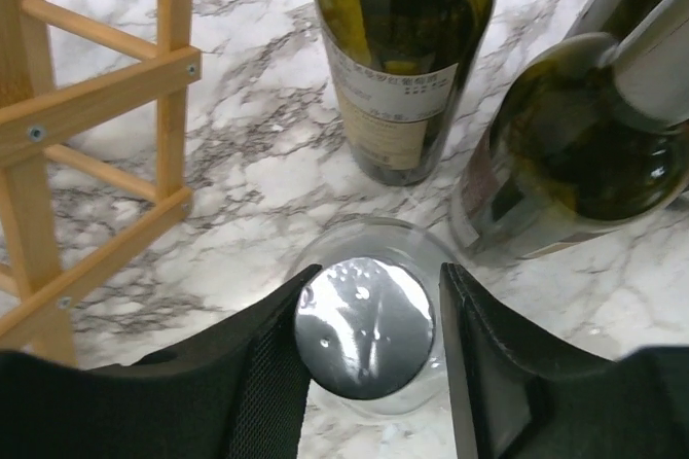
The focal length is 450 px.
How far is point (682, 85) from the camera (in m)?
0.11
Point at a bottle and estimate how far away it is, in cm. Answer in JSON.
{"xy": [585, 161], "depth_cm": 14.5}
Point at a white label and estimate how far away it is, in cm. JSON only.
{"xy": [403, 99], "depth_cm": 19.7}
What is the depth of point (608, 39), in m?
0.14
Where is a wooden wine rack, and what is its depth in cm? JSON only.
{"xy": [25, 114], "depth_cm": 18.2}
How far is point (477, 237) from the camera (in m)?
0.27
